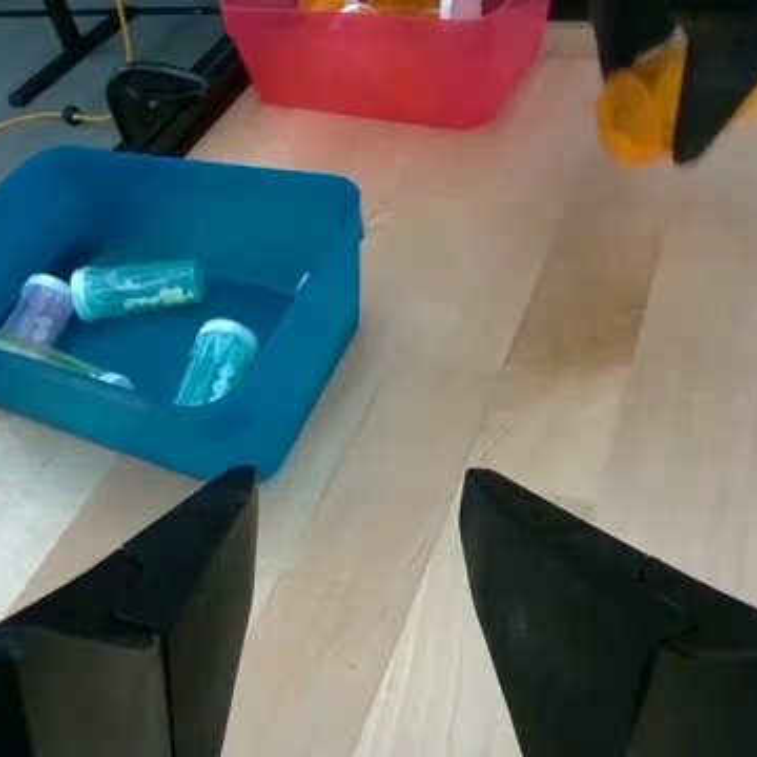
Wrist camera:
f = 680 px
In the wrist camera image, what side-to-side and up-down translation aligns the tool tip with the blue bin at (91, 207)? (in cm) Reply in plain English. The alignment correction needed for the blue bin in the gripper's frame is 12.3 cm to the left and 2.1 cm up.
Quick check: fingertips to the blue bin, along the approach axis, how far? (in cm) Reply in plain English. Counting only the direction the gripper points, the blue bin is ahead of the jaw tips by 27.7 cm.
